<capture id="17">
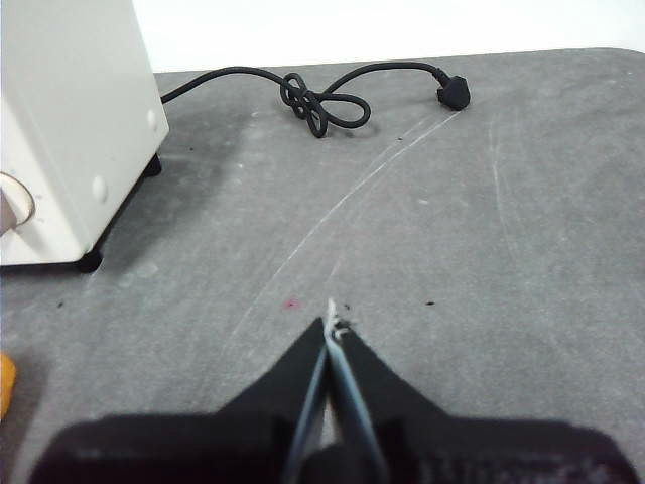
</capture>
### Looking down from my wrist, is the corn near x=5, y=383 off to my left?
yes

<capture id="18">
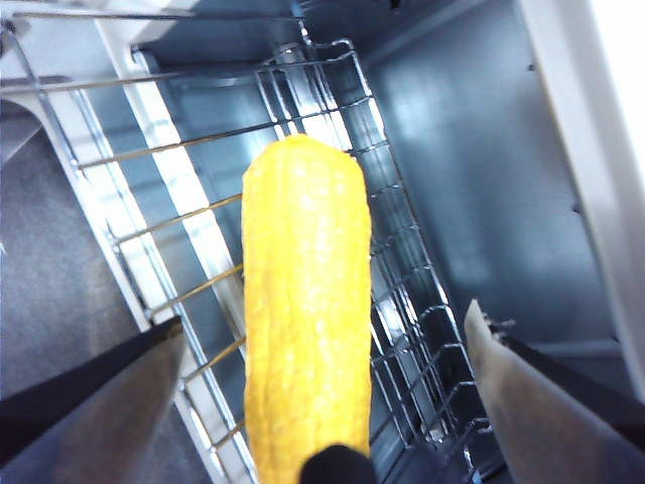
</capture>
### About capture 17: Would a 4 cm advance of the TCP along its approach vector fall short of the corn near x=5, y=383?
yes

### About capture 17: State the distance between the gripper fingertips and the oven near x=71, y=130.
approx. 24.2 cm

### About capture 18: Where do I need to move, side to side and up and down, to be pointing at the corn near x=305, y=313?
left: 0.6 cm / up: 1.4 cm

